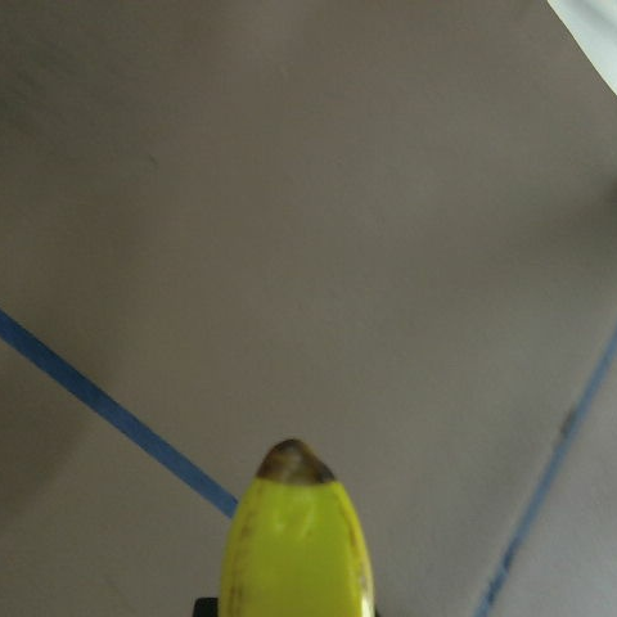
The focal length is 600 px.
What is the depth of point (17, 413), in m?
0.279
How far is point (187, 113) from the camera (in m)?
0.314
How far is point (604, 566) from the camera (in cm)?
42.5
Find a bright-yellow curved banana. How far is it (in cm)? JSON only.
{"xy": [297, 562], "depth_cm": 12.0}
